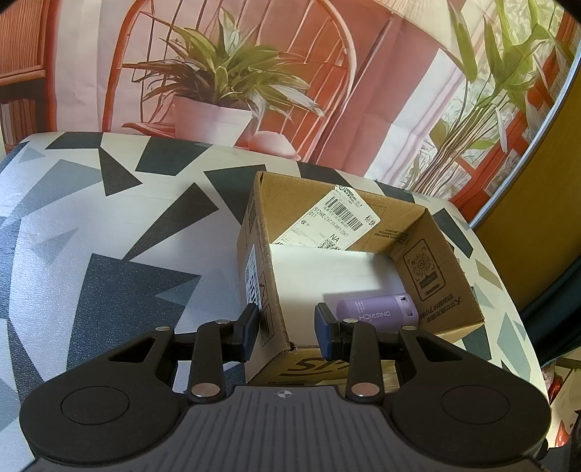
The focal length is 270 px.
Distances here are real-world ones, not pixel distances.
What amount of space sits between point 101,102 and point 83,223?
27.3cm

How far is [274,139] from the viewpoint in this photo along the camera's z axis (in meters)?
0.469

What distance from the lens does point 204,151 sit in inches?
16.69

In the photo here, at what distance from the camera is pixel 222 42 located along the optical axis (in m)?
0.323

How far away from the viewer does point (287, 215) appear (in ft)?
0.829

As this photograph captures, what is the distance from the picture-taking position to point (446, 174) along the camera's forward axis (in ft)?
1.847

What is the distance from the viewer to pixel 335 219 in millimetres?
271

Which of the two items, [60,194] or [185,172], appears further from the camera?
[185,172]

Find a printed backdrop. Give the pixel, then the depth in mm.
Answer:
(381, 91), 405 mm

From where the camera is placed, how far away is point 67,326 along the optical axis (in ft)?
0.566

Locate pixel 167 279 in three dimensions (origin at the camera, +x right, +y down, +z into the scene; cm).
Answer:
(-11.3, 3.3, 24.4)

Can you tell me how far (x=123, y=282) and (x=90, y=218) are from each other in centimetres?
10.2

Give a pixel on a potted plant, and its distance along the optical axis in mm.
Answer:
(218, 84), 377 mm

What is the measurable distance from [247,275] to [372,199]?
0.146m

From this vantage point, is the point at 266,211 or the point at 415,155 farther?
the point at 415,155

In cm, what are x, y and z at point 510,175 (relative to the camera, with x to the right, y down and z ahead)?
(60.1, -18.7, 51.5)

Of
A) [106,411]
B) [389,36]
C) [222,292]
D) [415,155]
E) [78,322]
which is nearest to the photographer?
[106,411]

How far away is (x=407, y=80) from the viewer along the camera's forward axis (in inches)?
15.10

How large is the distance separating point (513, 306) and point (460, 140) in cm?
38.3
